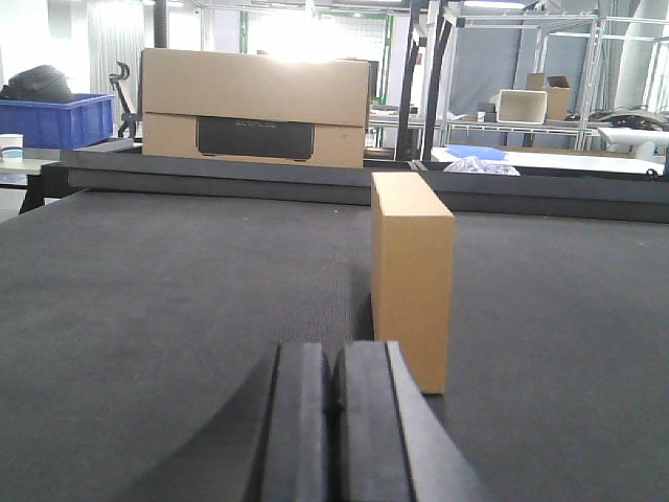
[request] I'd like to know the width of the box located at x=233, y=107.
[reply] 0.7 feet
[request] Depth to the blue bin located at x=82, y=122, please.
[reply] 6.0 feet
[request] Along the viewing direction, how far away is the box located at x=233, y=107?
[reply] 3.6 feet
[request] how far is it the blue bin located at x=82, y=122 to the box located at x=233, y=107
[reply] 3.4 feet
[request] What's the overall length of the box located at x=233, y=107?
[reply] 1.5 feet
